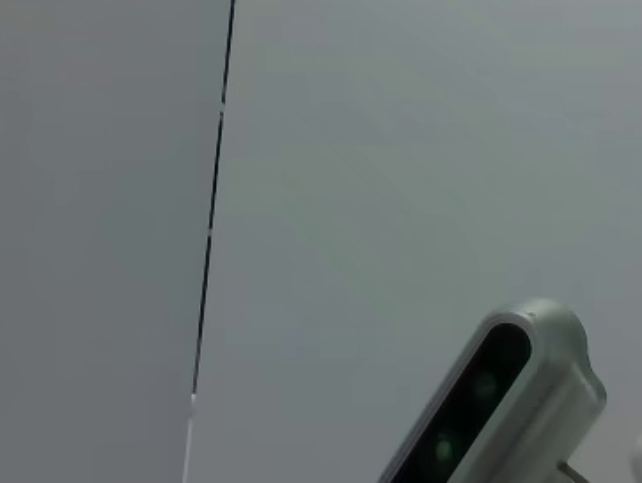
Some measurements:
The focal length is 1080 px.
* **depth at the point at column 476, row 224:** 81.1 cm
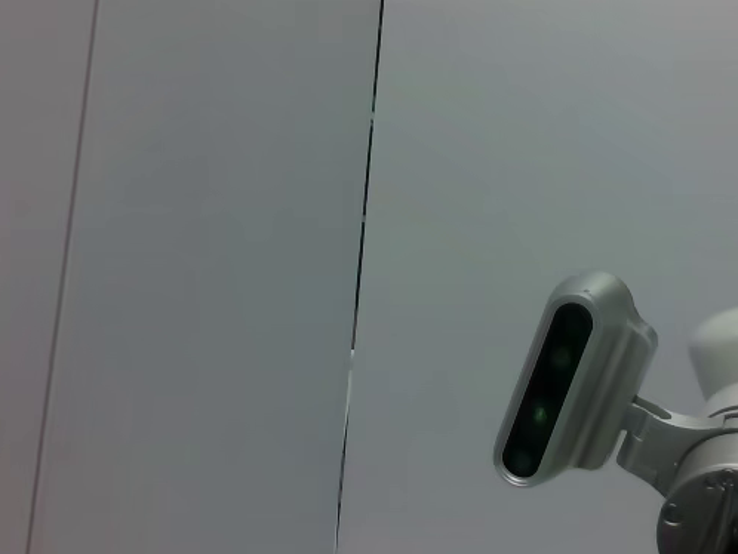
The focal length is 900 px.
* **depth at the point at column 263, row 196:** 69.6 cm
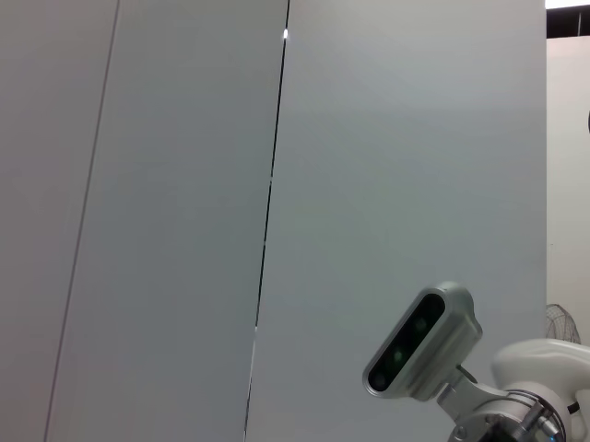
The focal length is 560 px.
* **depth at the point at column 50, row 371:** 46.6 cm
